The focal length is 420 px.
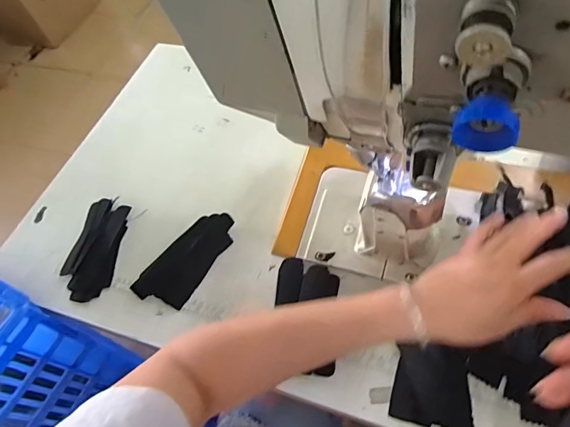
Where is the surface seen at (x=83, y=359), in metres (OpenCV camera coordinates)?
(-0.294, 0.215, 0.627)

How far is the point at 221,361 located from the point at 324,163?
0.314m

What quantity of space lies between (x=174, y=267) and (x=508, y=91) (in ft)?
1.499

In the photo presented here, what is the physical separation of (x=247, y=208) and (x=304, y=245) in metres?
0.112

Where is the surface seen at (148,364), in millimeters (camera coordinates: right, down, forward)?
(-116, 129, 362)

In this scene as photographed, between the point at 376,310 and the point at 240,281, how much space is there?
0.735 ft

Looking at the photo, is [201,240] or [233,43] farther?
[201,240]

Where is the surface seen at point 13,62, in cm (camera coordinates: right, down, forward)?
(-112.8, -62.8, 180.0)

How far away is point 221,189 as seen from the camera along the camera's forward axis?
2.009ft

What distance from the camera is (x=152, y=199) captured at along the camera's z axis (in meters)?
0.618

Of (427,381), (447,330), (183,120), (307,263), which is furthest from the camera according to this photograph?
(183,120)

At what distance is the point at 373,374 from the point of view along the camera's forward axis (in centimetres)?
44.3

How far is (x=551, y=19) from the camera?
0.442ft

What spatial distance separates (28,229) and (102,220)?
119 millimetres

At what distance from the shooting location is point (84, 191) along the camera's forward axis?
634 mm

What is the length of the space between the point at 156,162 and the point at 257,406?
0.382 metres

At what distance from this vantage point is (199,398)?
368 millimetres

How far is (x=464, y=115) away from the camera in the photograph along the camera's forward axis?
0.148 metres

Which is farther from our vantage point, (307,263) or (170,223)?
(170,223)

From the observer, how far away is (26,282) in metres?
0.560

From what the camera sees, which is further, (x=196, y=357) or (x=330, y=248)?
(x=330, y=248)

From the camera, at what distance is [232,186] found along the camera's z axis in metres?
0.615

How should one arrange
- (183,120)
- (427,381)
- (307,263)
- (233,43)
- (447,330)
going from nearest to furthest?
(233,43) → (447,330) → (427,381) → (307,263) → (183,120)
